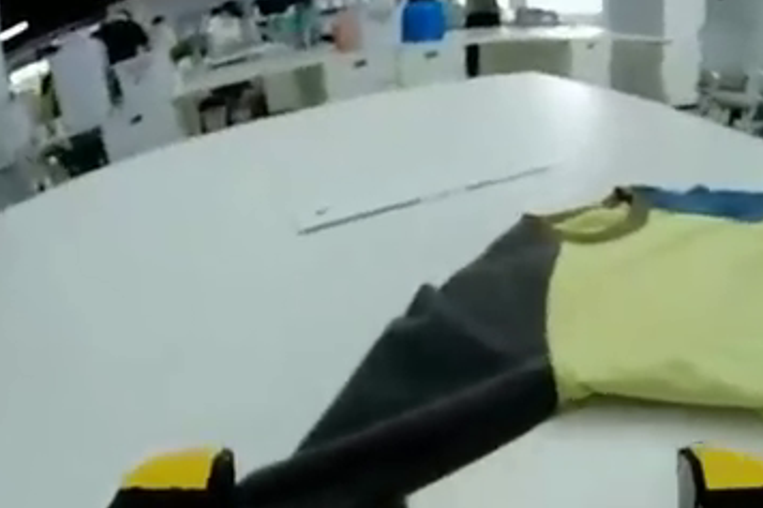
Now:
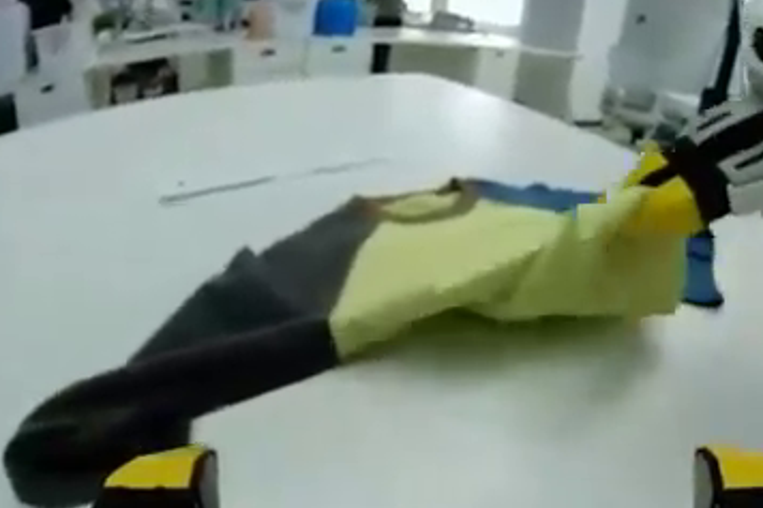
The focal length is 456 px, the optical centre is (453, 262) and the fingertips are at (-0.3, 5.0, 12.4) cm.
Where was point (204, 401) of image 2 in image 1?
[423, 474]
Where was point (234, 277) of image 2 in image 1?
[422, 321]
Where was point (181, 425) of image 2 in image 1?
[394, 503]
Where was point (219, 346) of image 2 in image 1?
[438, 409]
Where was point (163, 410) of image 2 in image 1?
[380, 492]
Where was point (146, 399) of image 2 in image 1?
[357, 481]
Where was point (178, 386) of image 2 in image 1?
[396, 462]
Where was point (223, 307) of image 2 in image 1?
[421, 358]
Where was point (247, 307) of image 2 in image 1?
[448, 355]
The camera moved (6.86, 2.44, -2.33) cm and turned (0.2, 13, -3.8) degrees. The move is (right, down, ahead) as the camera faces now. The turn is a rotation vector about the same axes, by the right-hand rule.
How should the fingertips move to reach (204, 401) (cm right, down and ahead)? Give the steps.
Match in image 1: (423, 474)
Lens distortion: too large to triangulate
Estimated depth ≈ 20.2 cm
Right of the camera ≈ -12.8 cm
Down from the camera ≈ 7.2 cm
Offset = (right, down, depth) - fingertips = (-12.8, 7.2, 20.2) - (-0.3, 5.0, 12.4) = (-12.5, 2.2, 7.8) cm
Is that point where the fingertips would close? no
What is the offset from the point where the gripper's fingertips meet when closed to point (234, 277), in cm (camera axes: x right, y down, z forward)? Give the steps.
Match in image 1: (422, 321)
Lens distortion: too large to triangulate
Estimated depth ≈ 29.7 cm
Right of the camera ≈ -15.5 cm
Down from the camera ≈ 1.1 cm
Offset = (right, down, depth) - fingertips = (-15.5, 1.1, 29.7) - (-0.3, 5.0, 12.4) = (-15.2, -3.9, 17.3) cm
Is that point where the fingertips would close? no
